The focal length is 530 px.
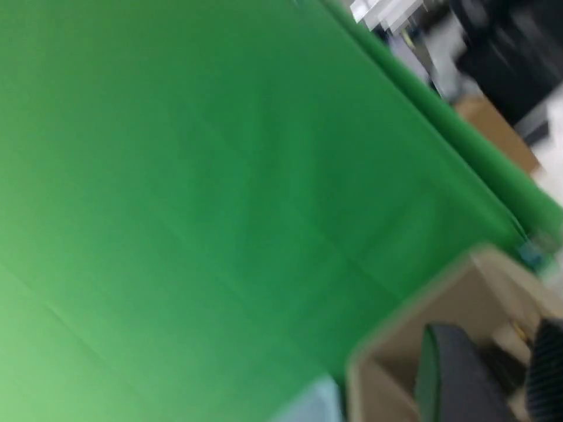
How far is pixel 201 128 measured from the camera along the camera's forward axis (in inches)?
23.49

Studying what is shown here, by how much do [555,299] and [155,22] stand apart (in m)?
0.468

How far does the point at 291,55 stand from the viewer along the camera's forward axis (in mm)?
582

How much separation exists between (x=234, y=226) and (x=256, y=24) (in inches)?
8.82

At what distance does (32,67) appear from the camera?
575 mm

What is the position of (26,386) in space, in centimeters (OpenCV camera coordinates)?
(-31.0, 21.5, 66.0)

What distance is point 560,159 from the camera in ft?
3.037

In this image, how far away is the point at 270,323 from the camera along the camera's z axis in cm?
66.0

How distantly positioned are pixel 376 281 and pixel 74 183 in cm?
37.0

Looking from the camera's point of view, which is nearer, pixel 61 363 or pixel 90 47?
pixel 90 47

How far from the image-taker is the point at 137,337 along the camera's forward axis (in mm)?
652

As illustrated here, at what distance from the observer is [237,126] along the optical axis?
0.598 meters

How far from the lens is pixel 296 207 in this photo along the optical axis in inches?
24.58

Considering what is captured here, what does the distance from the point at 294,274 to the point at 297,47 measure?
0.865 feet

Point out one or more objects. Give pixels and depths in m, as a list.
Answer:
- brown plastic tub (478, 282): 0.622 m

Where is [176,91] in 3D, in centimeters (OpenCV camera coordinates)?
(-11.4, -13.0, 58.5)
